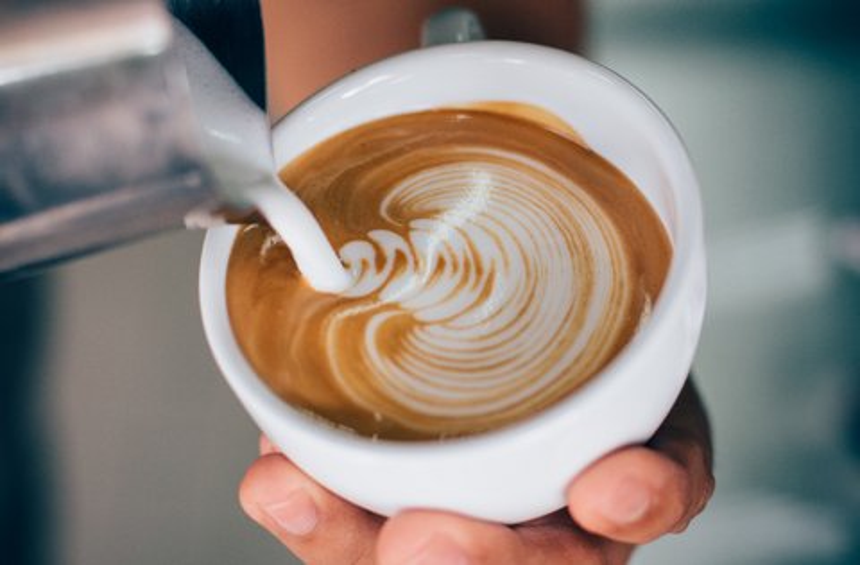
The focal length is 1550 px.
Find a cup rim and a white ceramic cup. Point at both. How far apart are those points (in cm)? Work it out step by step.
Cup rim: at (545, 415), depth ≈ 31.1 cm
White ceramic cup: at (559, 429), depth ≈ 31.0 cm
Offset across the image ≈ 0.4 cm
Depth offset = 31.1 - 31.0 = 0.1 cm
Straight-line distance = sqrt(offset across the image^2 + depth offset^2) = sqrt(0.4^2 + 0.1^2) = 0.4 cm
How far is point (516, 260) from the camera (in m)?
0.366
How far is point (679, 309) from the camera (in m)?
0.315
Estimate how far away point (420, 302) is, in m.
0.360
